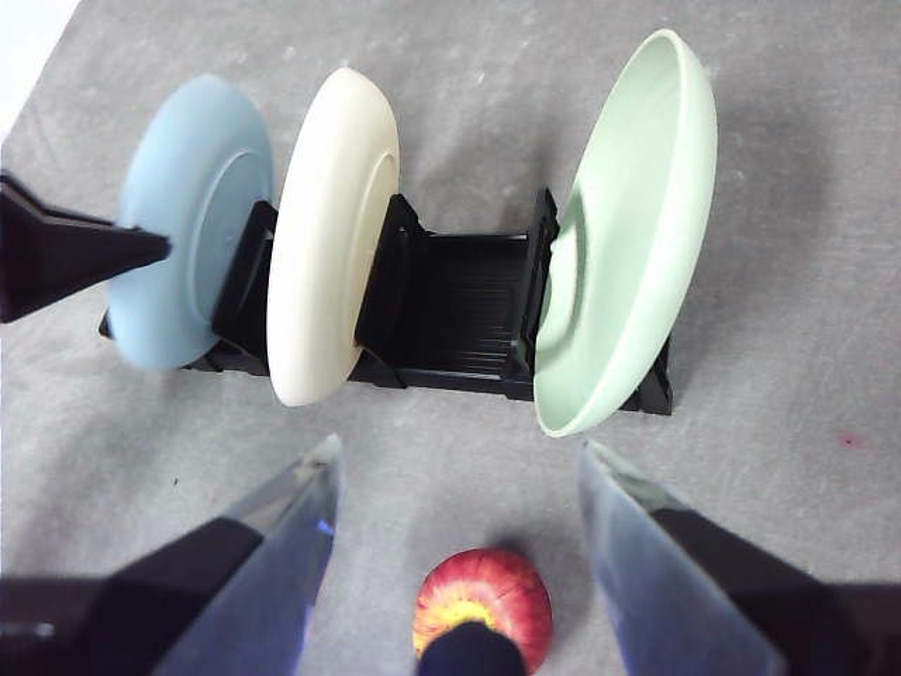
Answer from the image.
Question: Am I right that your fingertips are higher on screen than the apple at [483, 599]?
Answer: yes

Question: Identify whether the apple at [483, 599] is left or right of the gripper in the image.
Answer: right

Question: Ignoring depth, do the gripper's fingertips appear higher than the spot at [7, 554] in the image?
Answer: yes

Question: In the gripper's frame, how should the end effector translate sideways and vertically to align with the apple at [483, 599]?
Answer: 0.011 metres to the right; 0.162 metres down

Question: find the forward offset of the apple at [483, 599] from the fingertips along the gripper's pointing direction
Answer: about 0.130 metres

